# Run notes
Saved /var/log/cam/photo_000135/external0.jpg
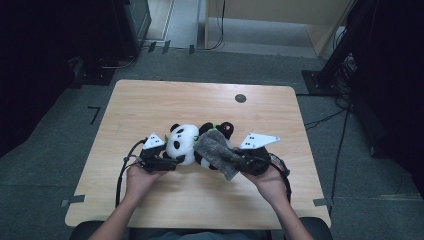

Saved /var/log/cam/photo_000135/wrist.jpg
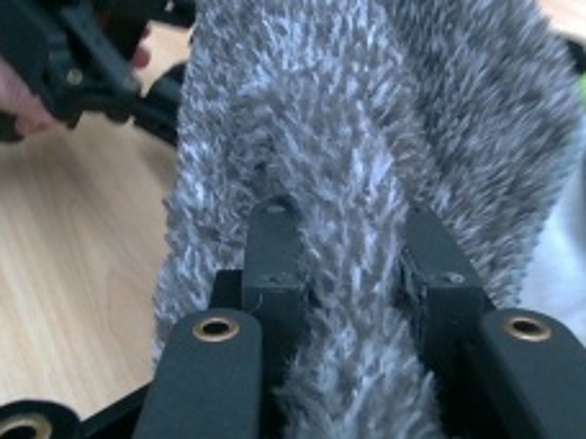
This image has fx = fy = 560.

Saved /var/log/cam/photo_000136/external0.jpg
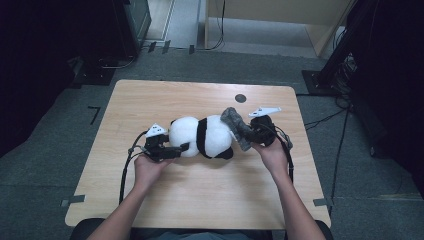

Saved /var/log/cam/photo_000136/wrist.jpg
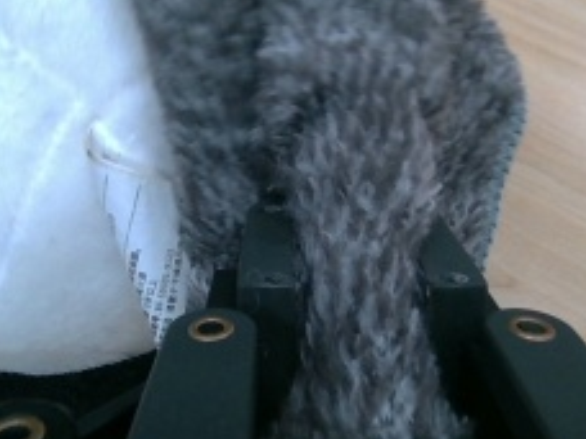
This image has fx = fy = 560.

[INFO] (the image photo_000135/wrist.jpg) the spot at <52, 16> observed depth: 0.22 m.
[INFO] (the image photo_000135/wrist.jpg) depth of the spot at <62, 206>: 0.31 m.
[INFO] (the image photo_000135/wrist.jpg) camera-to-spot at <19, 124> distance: 0.27 m.
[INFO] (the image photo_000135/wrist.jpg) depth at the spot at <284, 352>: 0.08 m.
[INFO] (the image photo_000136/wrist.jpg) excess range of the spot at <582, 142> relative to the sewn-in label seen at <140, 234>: 0.13 m.
